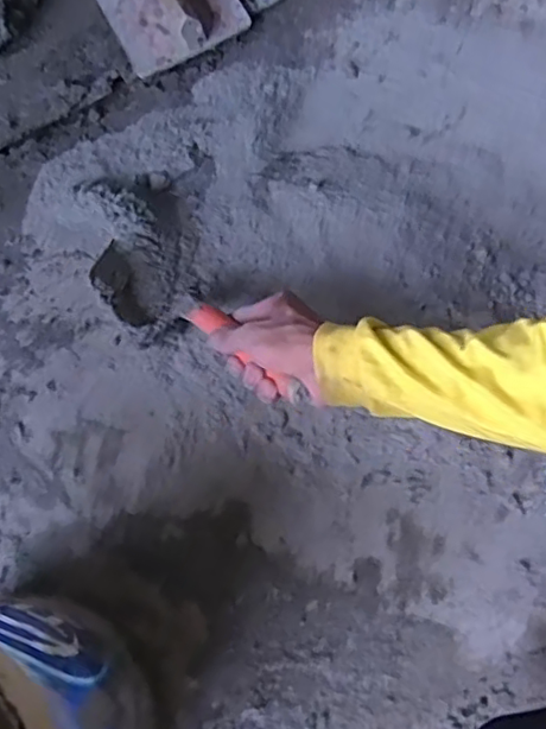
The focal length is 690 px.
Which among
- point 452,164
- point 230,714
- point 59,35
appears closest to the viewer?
point 230,714

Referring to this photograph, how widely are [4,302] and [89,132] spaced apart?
22.5 cm

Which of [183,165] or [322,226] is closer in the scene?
[322,226]

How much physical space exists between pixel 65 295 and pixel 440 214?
16.42 inches

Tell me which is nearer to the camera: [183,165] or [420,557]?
[420,557]

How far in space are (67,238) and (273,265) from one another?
0.250 meters

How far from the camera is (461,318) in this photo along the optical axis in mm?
668

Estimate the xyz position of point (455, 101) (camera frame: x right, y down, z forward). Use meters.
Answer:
(0.211, -0.304, 0.779)

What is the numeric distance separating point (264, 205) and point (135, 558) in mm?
383

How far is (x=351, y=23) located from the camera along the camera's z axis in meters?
0.820

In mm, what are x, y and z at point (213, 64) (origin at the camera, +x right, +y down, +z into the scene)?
(-71, -358, 826)

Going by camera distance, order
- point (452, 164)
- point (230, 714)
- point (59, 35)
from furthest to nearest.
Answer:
point (59, 35) > point (452, 164) > point (230, 714)

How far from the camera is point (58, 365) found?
75.4 centimetres

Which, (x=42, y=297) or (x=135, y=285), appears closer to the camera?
(x=135, y=285)

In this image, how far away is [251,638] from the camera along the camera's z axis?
66.8 cm

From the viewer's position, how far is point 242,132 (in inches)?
30.20

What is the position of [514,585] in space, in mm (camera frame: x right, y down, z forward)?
(230, 211, 644)

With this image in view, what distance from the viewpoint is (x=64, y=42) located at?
2.782ft

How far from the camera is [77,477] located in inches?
28.54

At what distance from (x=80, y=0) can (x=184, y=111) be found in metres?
0.205

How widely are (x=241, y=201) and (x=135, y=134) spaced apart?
0.166 metres

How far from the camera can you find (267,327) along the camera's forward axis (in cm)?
53.0

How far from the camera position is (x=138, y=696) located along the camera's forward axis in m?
0.610
